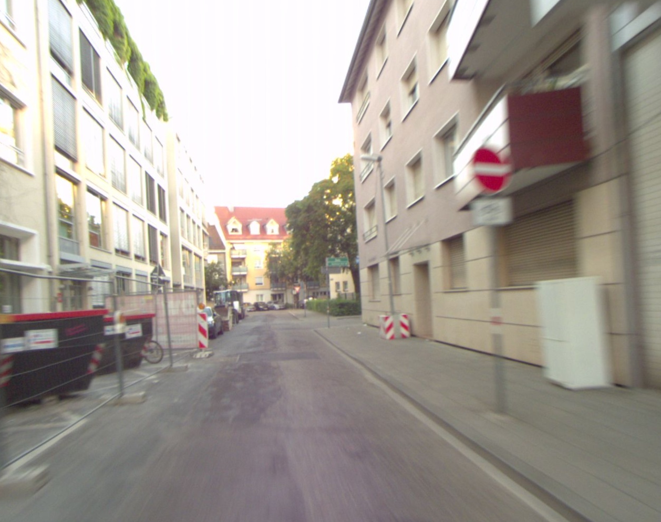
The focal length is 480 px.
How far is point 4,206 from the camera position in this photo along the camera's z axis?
39.6ft

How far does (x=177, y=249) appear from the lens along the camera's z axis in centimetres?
3721

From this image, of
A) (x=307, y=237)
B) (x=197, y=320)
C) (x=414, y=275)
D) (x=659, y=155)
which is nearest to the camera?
(x=659, y=155)

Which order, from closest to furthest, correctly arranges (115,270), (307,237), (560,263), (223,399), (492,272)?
(223,399)
(560,263)
(492,272)
(115,270)
(307,237)

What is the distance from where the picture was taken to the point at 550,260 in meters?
8.68

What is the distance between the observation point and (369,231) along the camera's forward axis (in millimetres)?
22812

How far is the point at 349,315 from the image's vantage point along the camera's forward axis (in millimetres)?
36120

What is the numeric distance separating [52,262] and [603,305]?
48.6 feet

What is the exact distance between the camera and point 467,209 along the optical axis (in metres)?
9.66

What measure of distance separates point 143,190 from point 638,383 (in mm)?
25760

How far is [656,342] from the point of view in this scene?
6289 mm

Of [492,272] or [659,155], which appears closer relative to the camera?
[659,155]

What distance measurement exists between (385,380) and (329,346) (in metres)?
7.50

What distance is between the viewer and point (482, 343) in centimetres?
1065

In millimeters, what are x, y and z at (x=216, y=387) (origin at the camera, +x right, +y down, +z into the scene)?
(-2245, 2446, 8876)

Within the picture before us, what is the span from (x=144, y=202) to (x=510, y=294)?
22597mm

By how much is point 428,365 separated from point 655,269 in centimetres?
499

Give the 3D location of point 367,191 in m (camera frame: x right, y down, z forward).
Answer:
(1.47, -3.04, 22.23)

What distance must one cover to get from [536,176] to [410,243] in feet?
28.4

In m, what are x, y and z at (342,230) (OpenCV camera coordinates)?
(0.66, -2.38, 38.99)

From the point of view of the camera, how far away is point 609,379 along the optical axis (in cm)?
670

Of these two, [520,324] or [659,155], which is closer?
[659,155]

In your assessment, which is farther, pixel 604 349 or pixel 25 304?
pixel 25 304
